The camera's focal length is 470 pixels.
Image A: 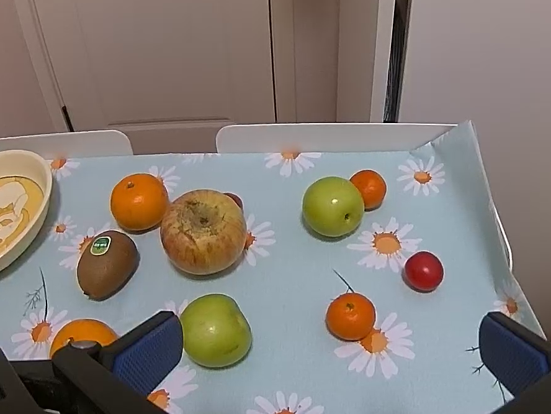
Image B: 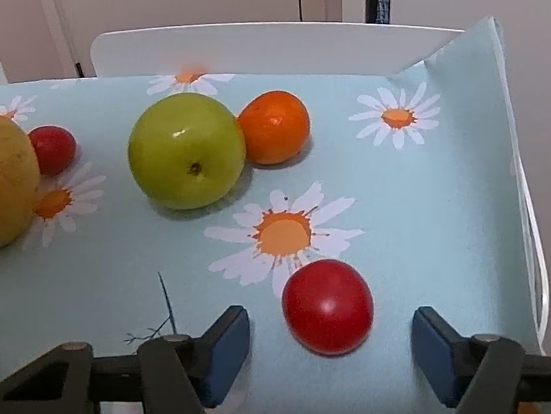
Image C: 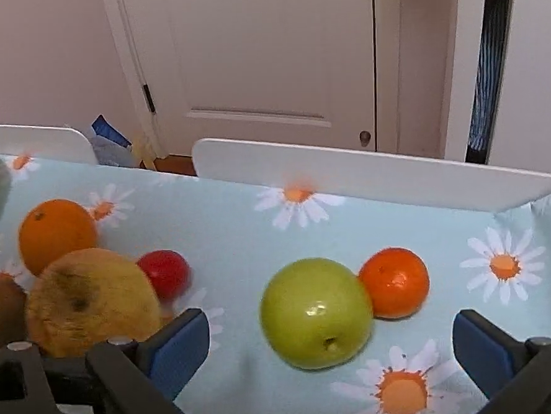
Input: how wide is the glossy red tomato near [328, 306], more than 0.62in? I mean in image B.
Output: yes
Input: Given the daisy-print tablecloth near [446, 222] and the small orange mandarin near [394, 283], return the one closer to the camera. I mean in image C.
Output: the small orange mandarin
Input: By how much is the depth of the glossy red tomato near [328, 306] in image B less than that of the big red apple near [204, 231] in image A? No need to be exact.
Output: 8in
